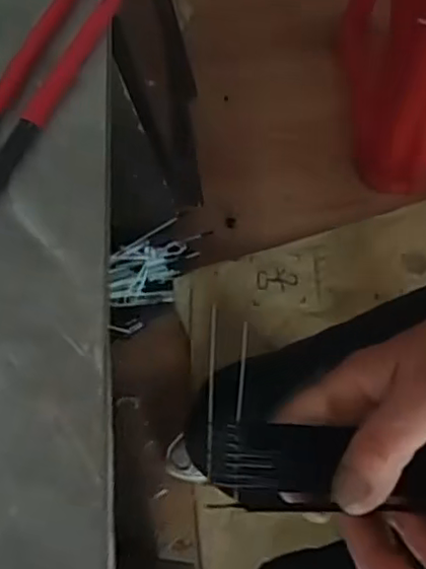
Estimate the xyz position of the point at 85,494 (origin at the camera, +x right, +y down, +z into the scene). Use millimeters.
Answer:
(-53, 87, 283)

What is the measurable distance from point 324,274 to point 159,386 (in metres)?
0.344

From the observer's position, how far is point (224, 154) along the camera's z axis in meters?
1.234

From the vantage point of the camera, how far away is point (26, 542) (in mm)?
282

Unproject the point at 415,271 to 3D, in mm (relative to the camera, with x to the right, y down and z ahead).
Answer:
(358, -24, 1093)

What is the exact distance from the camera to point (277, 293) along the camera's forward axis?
3.660 ft

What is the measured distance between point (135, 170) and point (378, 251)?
46.6 centimetres

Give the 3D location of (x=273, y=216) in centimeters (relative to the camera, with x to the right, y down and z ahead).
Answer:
(11.7, -13.2, 120.2)

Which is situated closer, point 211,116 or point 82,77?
point 82,77

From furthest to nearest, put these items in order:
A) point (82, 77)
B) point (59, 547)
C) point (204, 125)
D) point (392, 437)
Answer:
point (204, 125) → point (82, 77) → point (59, 547) → point (392, 437)

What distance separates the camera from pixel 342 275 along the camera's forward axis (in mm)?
1119

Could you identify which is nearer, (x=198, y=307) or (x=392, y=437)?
(x=392, y=437)

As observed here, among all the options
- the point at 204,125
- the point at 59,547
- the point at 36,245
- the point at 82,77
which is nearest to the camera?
the point at 59,547

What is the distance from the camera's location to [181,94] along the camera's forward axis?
4.034 ft

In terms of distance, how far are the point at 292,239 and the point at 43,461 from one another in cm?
95.1

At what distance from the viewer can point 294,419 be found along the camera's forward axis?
0.280 meters

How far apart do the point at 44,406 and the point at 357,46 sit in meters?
1.221

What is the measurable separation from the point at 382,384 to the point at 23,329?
0.169m

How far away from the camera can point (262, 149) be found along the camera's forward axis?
1250 mm

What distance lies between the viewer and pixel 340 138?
126.0cm

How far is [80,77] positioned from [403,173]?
95.5 centimetres

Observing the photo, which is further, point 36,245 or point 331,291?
point 331,291

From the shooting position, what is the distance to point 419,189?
3.702 feet
